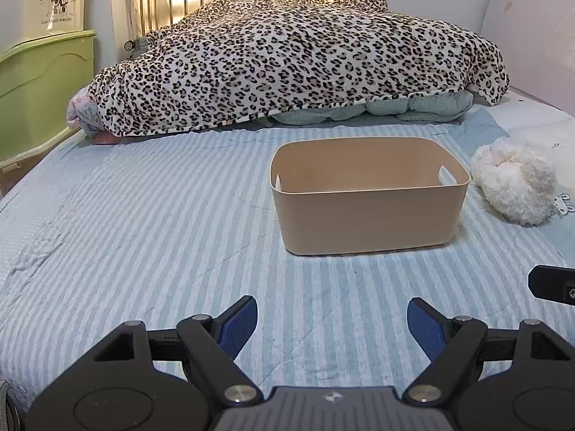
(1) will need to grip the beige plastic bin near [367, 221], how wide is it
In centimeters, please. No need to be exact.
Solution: About 27 centimeters.
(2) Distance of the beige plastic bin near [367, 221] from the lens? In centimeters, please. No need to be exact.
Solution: Around 42 centimeters.
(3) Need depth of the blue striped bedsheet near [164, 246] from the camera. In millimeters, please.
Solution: Its depth is about 467 millimeters.
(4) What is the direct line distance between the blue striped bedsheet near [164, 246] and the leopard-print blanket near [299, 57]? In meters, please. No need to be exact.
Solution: About 0.64 meters.
